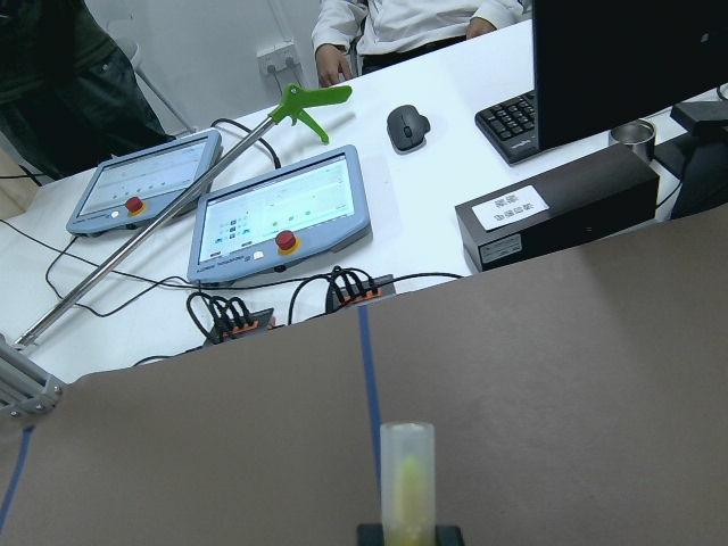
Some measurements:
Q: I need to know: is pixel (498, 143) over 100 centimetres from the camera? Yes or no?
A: no
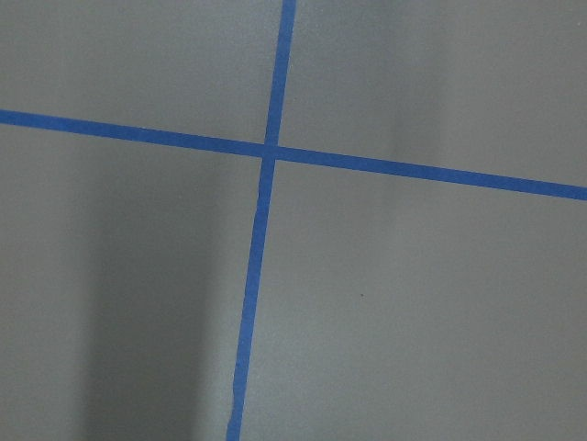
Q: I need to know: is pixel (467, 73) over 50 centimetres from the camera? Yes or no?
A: no
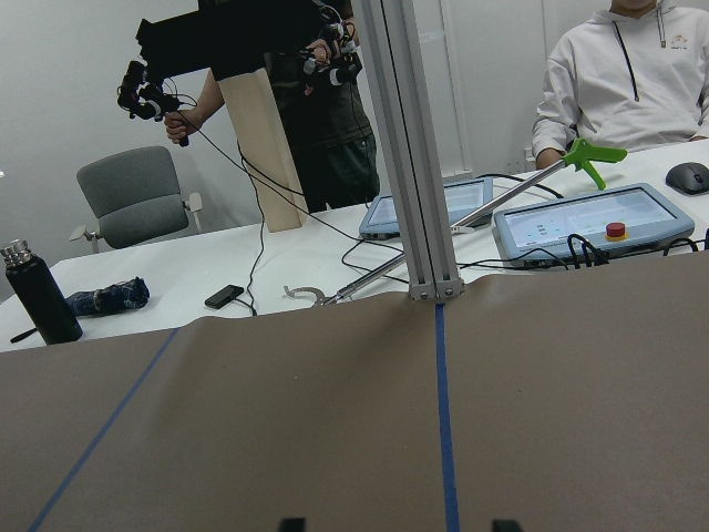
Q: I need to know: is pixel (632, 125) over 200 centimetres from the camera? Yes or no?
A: no
